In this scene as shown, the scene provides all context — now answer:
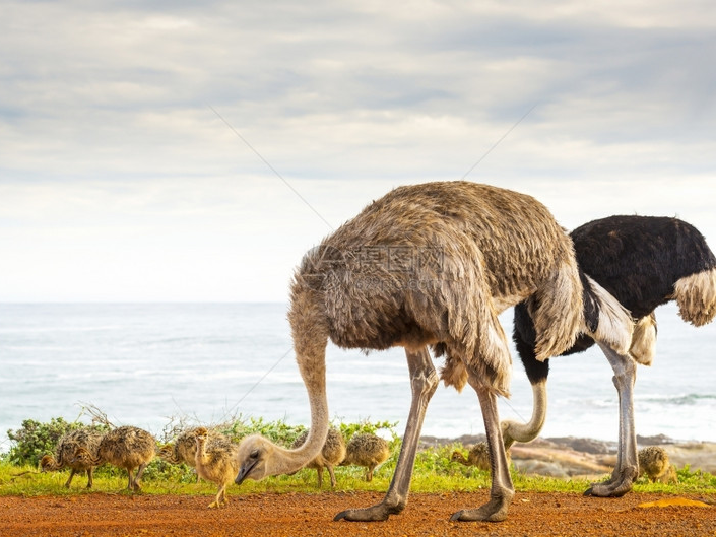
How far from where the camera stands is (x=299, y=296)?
745 cm

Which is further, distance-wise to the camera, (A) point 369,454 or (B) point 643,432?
(B) point 643,432

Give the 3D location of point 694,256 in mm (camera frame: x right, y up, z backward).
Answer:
(3566, 129, -10142)

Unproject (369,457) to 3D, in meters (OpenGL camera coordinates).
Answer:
(0.12, -2.00, -10.19)

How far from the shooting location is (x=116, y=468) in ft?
38.2

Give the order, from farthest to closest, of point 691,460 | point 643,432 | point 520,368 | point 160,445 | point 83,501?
point 520,368 > point 643,432 > point 691,460 > point 160,445 > point 83,501

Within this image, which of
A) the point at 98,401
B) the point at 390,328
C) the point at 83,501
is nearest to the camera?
the point at 390,328

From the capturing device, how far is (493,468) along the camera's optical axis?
771 centimetres

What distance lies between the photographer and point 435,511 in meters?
8.55

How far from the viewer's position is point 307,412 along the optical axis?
3591 cm

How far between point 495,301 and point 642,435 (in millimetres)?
19921

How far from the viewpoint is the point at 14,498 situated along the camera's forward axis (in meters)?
9.71

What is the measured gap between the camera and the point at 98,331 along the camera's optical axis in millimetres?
79464

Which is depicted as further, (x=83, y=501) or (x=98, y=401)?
(x=98, y=401)

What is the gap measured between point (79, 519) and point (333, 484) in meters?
2.82

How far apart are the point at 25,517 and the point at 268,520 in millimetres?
2261

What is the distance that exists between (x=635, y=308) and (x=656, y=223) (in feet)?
3.21

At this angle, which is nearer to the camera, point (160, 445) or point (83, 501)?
point (83, 501)

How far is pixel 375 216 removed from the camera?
7.59m

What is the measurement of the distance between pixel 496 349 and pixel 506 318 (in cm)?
4789

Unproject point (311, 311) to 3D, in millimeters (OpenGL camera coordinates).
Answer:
(-357, -327, -7370)

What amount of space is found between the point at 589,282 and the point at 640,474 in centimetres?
267

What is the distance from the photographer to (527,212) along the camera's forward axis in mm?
7874
